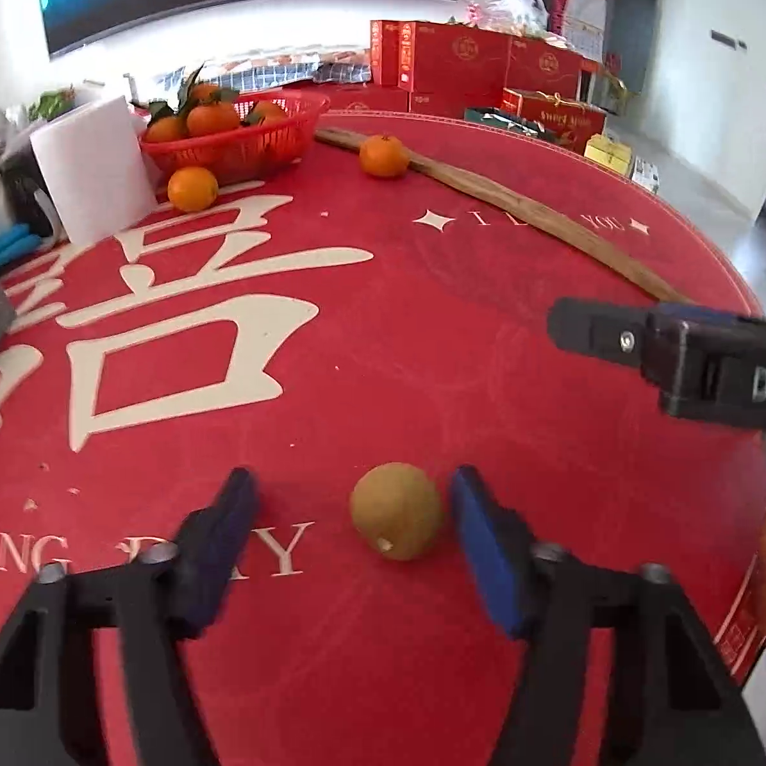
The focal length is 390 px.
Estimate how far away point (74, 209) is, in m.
0.212
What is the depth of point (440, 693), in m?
0.084
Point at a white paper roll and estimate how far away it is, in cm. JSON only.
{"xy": [90, 169], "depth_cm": 19.8}
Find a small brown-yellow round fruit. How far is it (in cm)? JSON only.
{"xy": [396, 520], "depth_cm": 9.8}
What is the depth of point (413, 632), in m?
0.096
